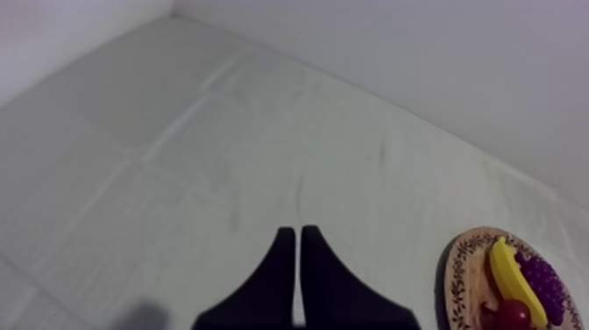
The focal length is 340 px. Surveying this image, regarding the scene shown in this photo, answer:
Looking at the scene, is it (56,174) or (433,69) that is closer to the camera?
(56,174)

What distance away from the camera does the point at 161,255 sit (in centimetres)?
29.7

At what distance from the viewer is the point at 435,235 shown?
0.41 metres

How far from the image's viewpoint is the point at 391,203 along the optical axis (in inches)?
17.24

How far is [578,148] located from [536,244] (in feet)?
1.01

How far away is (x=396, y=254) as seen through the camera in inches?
14.72

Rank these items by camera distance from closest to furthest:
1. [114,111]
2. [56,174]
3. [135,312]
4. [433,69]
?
[135,312]
[56,174]
[114,111]
[433,69]

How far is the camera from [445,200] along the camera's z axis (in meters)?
0.48

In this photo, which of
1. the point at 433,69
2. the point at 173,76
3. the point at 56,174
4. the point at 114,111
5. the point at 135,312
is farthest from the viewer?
the point at 433,69

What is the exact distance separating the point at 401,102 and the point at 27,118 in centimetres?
66.9

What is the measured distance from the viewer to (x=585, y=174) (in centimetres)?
60.0

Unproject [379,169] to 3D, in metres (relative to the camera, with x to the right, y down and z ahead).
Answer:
(0.125, 0.003, 0.487)

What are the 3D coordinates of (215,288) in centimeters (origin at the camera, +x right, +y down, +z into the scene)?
(-7.2, 10.9, 28.9)

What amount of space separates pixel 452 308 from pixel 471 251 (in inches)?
4.45

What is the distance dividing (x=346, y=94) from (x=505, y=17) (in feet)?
1.16

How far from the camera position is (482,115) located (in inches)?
24.55

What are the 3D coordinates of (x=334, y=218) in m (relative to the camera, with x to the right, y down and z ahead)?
(0.047, 0.058, 0.392)

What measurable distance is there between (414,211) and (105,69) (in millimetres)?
532

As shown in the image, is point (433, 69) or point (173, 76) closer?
point (173, 76)

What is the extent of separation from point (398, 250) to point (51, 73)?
0.58m

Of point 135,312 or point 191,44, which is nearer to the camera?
point 135,312

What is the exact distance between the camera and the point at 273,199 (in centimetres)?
38.7

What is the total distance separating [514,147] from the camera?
0.64 m
